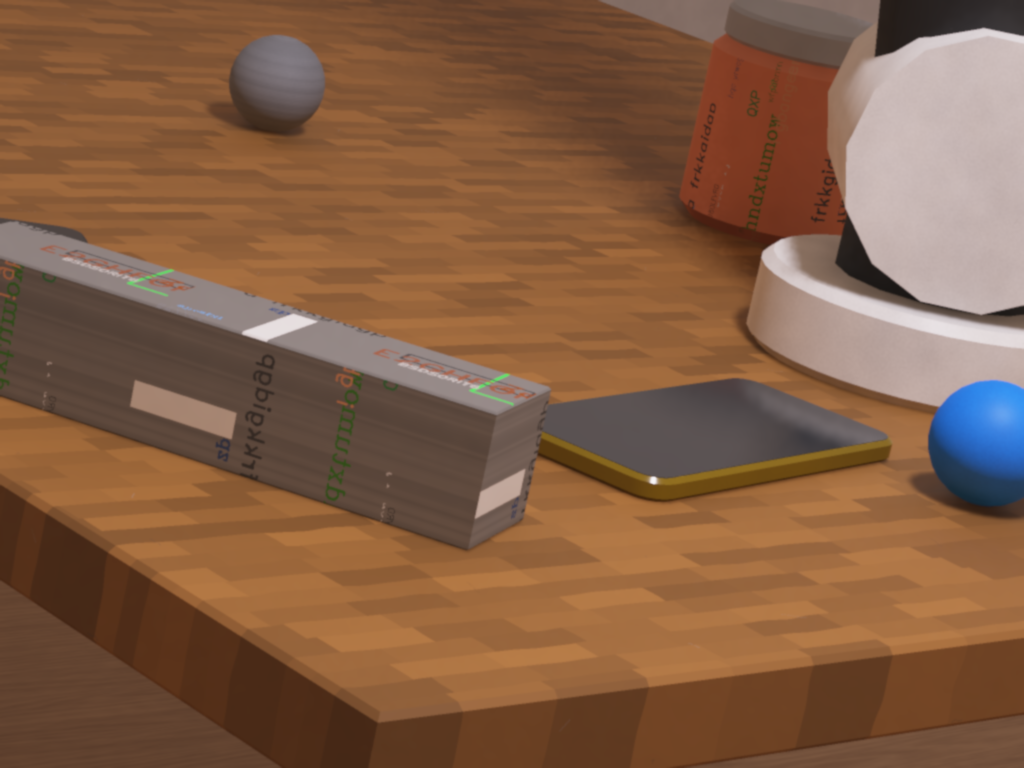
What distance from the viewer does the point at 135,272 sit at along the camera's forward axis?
1.08 meters

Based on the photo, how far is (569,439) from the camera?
3.697 feet

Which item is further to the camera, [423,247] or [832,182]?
[832,182]

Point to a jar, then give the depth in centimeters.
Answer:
[769, 123], 150.3 centimeters

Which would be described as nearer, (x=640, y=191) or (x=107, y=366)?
(x=107, y=366)

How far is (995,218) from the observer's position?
1.28 meters

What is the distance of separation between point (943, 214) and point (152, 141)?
367 mm

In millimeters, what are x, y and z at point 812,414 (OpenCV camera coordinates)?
(107, 11, 1222)

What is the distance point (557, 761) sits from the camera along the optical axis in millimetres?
930

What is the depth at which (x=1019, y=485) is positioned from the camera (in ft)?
3.82

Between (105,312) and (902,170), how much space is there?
35.6 cm

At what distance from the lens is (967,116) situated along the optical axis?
1.27 m

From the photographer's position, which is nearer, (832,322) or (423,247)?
(832,322)

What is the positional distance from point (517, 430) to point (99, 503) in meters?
0.13

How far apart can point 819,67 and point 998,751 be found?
1555 mm

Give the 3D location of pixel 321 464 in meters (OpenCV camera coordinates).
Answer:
(-0.057, 0.024, 1.032)

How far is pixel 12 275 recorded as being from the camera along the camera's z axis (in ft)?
3.48

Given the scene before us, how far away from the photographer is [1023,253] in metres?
1.28
